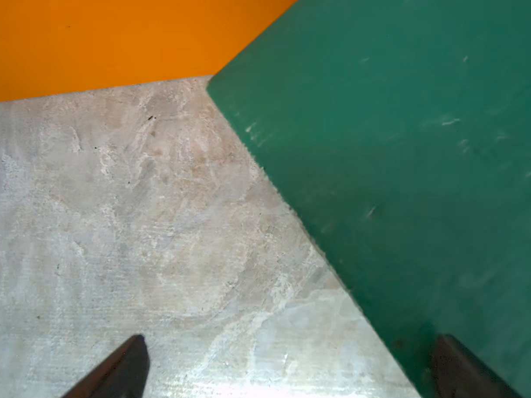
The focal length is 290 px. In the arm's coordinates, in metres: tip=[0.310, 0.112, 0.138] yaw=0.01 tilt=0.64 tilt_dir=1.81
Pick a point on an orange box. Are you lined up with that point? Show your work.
Orange box: at (143, 5)
Where the gripper would land if lowered vertically: (328, 286)
Gap right in the picture ≈ -0.099 m
Gap up in the picture ≈ 0.159 m
Picture right, in the arm's axes = (cos(yaw), sin(yaw)) = (cos(0.01), sin(0.01)) = (1.000, 0.010)
Picture up, in the arm's axes = (-sin(yaw), cos(yaw)) = (-0.010, 1.000)
Move = gap right · picture right + gap up · picture up = -0.099 · (1.000, 0.010) + 0.159 · (-0.010, 1.000) = (-0.101, 0.158) m
Goal = tip + move = (0.310, 0.112) + (-0.101, 0.158) = (0.209, 0.270) m
Distance to move = √((-0.101)² + 0.158²) = 0.188 m
Lined up (within 0.02 m)? 0.188 ≥ 0.02, so no
